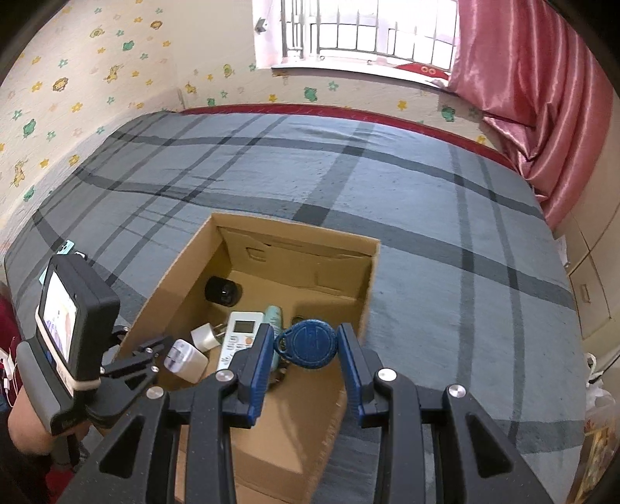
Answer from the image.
Which is farther from the spot the photo was taken from, the surface at x=252, y=333 or the surface at x=102, y=252? -> The surface at x=102, y=252.
For the surface at x=153, y=337 and the surface at x=191, y=132, which is farther from the camera? -> The surface at x=191, y=132.
Find the distance between the round blue key tag and the camera. (in centimeters) -> 12 cm.
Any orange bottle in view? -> No.
